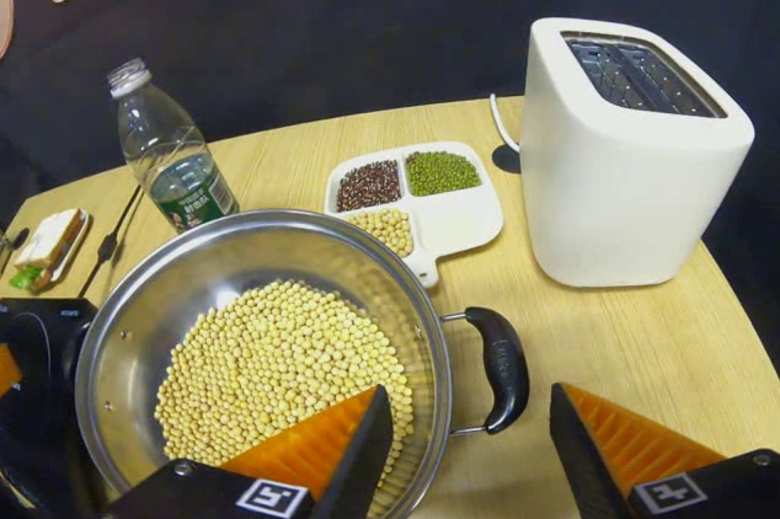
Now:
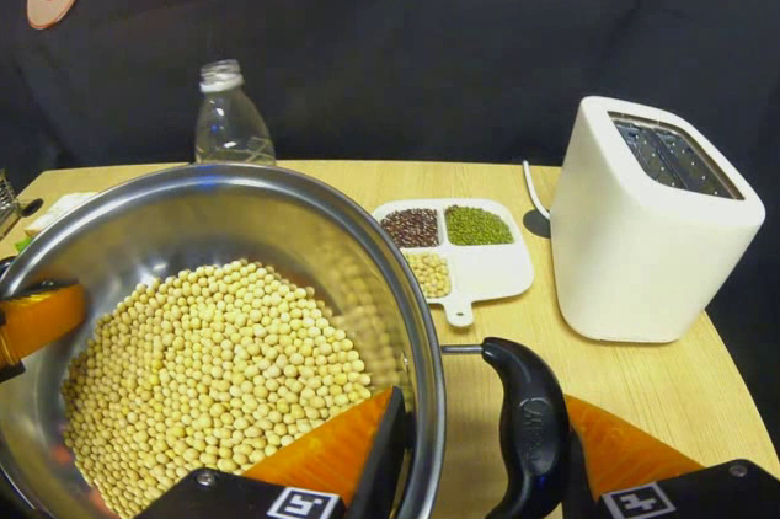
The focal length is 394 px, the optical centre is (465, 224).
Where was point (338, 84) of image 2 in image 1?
[290, 46]
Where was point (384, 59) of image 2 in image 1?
[330, 15]
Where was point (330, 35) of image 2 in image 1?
[271, 3]
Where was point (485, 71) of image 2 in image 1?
[432, 10]
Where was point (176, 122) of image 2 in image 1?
hidden
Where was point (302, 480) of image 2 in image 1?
on the gripper
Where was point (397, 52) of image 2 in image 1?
[341, 6]
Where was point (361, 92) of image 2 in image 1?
[314, 50]
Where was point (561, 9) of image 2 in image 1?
out of view
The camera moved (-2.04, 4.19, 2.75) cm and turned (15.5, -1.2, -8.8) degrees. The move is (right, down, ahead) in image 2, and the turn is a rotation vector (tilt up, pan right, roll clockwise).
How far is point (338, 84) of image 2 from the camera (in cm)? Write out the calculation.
Same point in image 1: (290, 46)
Lens distortion: too large to triangulate
Estimated depth ~ 49.0 cm
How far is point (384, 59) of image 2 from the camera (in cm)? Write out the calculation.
Same point in image 1: (330, 15)
Lens distortion: too large to triangulate
Estimated depth ~ 47.4 cm
